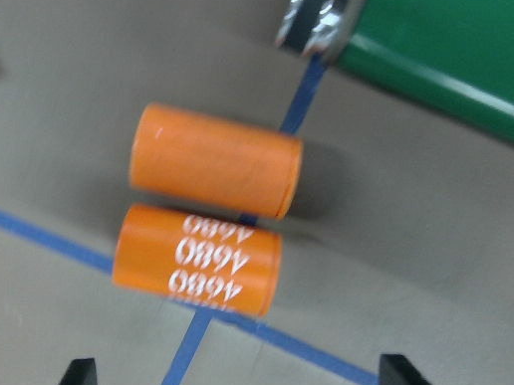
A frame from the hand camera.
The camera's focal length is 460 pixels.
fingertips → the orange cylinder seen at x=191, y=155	104 millimetres
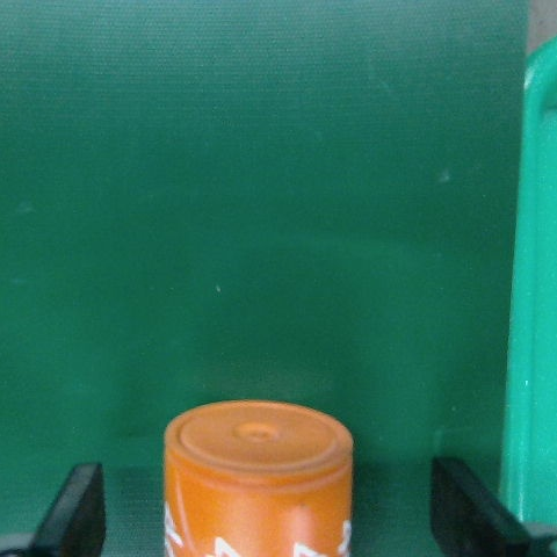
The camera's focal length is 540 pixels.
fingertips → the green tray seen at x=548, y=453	138 millimetres
